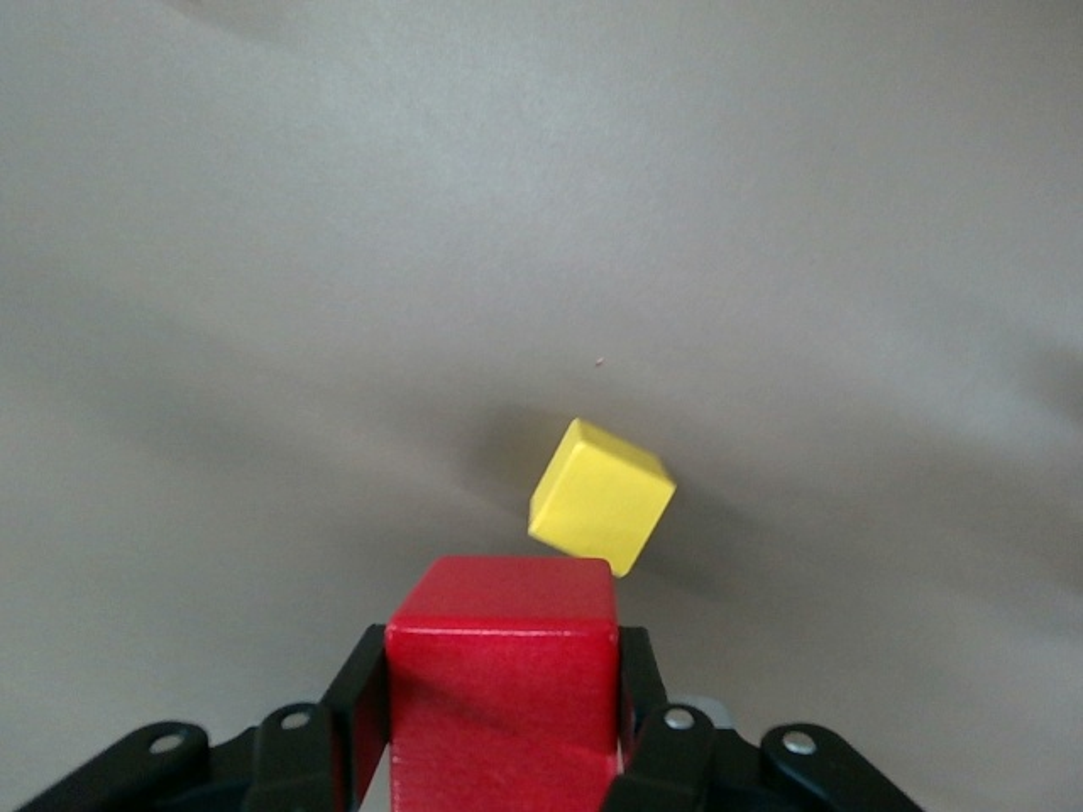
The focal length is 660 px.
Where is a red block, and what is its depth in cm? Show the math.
Location: (503, 684)
Edges: (390, 684), (616, 684)
Apparent size = 616 - 390 = 226 px
Real size ~ 4.8 cm
Distance = focal length * real size / apparent size = 660 * 4.8 / 226 = 14.0 cm
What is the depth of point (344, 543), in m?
0.345
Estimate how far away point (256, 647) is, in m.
0.358
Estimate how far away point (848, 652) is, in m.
0.362
